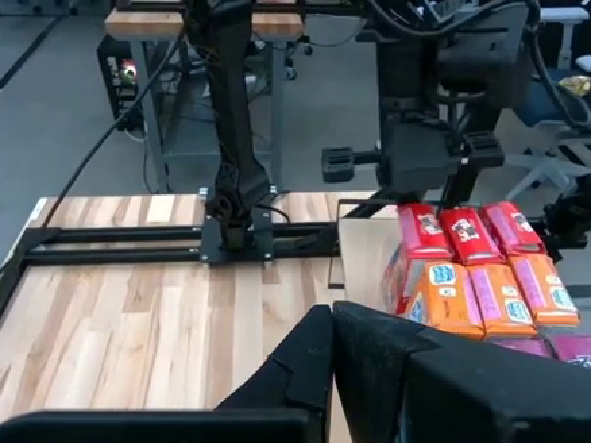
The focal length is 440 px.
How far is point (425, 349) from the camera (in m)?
0.068
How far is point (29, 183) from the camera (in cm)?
237.3
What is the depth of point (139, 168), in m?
2.510
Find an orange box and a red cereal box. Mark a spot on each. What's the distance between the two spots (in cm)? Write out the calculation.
Orange box: pixel (552, 309), depth ≈ 36.7 cm
Red cereal box: pixel (424, 247), depth ≈ 42.2 cm
Difference in the image plane ≈ 10.6 cm
Depth difference = 42.2 - 36.7 = 5.5 cm
Straight-line distance = √(difference in the image plane² + depth difference²) = √(10.6² + 5.5²) = 11.9 cm
